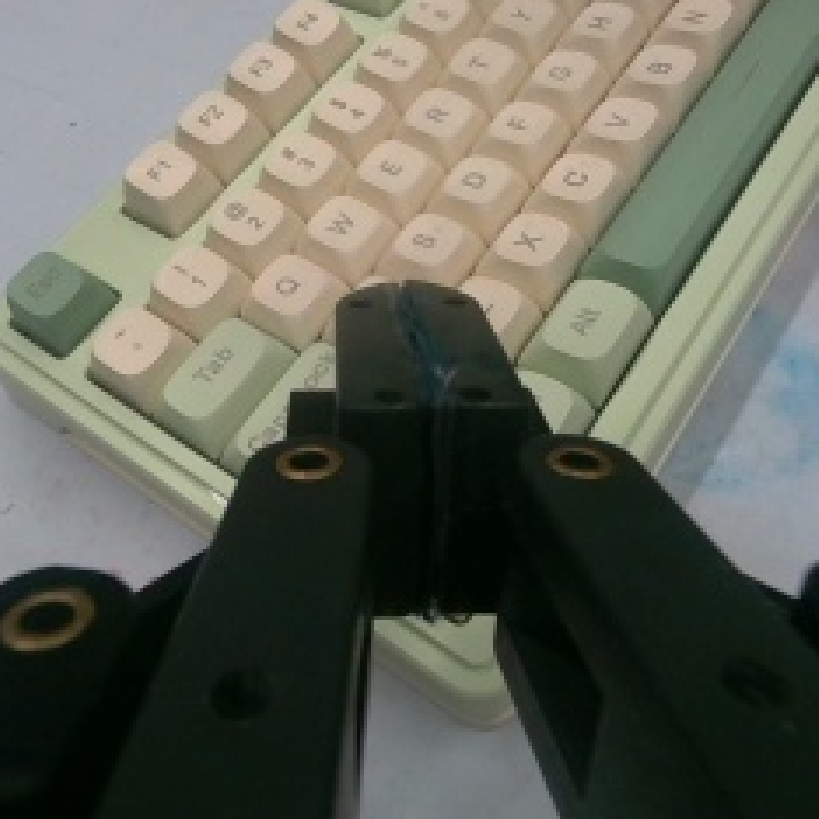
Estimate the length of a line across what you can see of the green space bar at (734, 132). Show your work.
Real size ≈ 1.8 cm
Edges: (693, 106), (764, 152)
Size in pixels = √((764 − 693)² + (152 − 106)²) = 85 px
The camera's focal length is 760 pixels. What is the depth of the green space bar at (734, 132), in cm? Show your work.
Depth = focal length × real size / size in pixels = 760 × 1.8 / 85 = 16.1 cm
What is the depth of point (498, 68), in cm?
18.0
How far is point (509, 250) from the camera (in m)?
0.152
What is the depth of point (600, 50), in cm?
17.8
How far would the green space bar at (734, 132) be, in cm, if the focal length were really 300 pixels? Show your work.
Depth = focal length × real size / size in pixels = 300 × 1.8 / 85 = 6.4 cm
